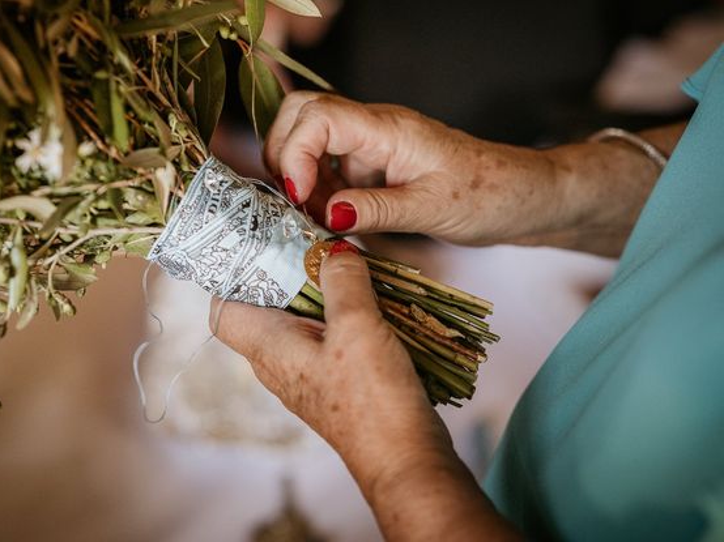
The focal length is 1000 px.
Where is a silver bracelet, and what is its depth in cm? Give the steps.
Pixel: (631, 141)
Opposite edges: (597, 131), (668, 158)
Apparent size = sqrt((668 - 597)^2 + (158 - 131)^2) = 76 px
Physical size ≈ 4.0 cm
Distance = focal length * physical size / apparent size = 1000 * 4.0 / 76 = 52.6 cm
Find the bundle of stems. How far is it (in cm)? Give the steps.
Pixel: (425, 324)
Opposite edges: (307, 282), (482, 361)
Apparent size = sqrt((482 - 307)^2 + (361 - 282)^2) = 192 px
Physical size ≈ 8.5 cm
Distance = focal length * physical size / apparent size = 1000 * 8.5 / 192 = 44.3 cm
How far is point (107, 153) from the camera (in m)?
0.37
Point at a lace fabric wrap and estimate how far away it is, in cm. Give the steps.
Pixel: (235, 239)
Opposite edges: (174, 213), (305, 271)
Apparent size = sqrt((305 - 174)^2 + (271 - 213)^2) = 143 px
Physical size ≈ 6.0 cm
Distance = focal length * physical size / apparent size = 1000 * 6.0 / 143 = 42.0 cm
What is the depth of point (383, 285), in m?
0.45
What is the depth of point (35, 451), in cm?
66.4
